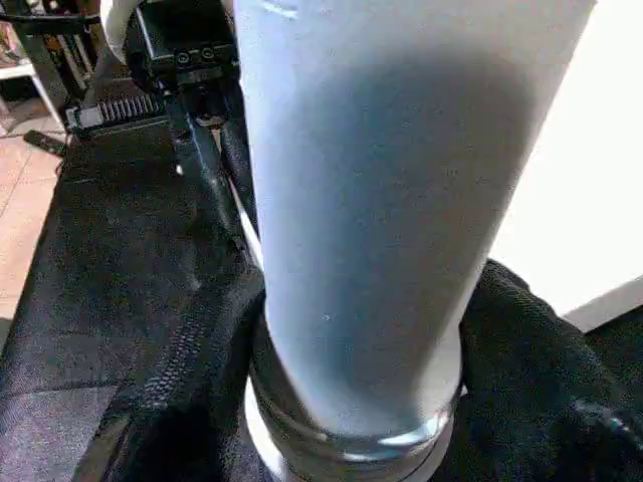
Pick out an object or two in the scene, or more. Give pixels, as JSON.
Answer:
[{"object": "upright leg", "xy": [381, 201]}]

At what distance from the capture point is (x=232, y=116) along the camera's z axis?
7.75 inches

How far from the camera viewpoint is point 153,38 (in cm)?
17.5

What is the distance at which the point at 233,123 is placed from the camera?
0.197 metres

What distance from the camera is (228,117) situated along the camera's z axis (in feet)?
0.645

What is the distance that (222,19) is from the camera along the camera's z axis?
7.39 inches
